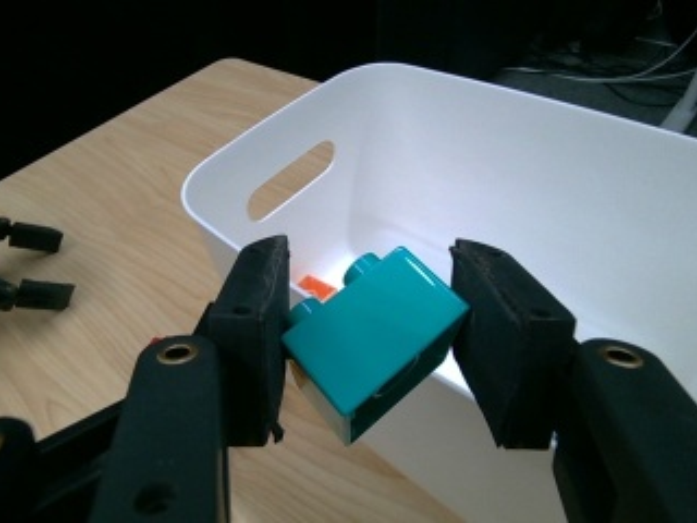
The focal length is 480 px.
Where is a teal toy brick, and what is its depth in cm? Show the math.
Location: (367, 341)
Endpoints: (335, 295), (414, 384)
Size in pixels = sqrt((414 - 335)^2 + (384 - 295)^2) = 119 px
Real size ≈ 2.4 cm
Depth = focal length * real size / size in pixels = 480 * 2.4 / 119 = 9.7 cm
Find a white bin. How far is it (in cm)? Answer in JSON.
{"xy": [643, 214], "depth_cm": 25.8}
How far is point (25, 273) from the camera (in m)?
0.434
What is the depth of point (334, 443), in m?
0.293
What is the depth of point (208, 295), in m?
0.389
